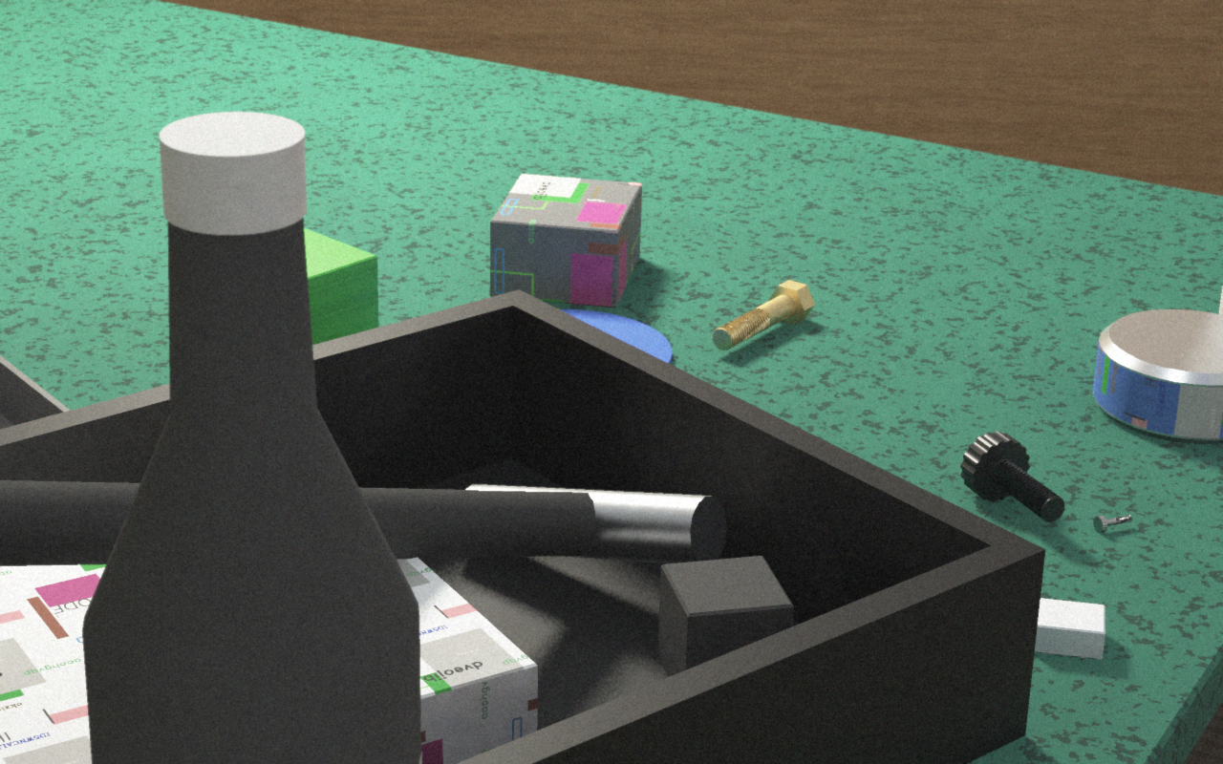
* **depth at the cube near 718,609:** 848 millimeters
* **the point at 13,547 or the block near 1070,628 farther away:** the block near 1070,628
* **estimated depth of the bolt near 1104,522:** 998 millimeters
